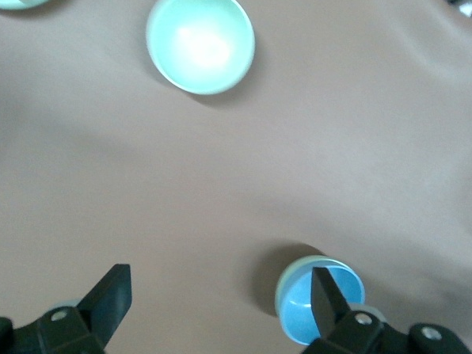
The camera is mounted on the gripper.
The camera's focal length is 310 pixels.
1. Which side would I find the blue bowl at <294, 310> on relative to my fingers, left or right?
right
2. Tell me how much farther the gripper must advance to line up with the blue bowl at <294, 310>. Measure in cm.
28.0
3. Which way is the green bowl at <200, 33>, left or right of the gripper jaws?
left
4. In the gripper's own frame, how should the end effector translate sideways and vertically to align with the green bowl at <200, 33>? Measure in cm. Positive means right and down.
-4.8, -22.9
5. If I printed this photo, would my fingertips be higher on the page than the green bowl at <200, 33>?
no
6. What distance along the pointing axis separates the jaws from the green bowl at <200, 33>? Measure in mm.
295
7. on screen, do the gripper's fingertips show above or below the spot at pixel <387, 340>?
above
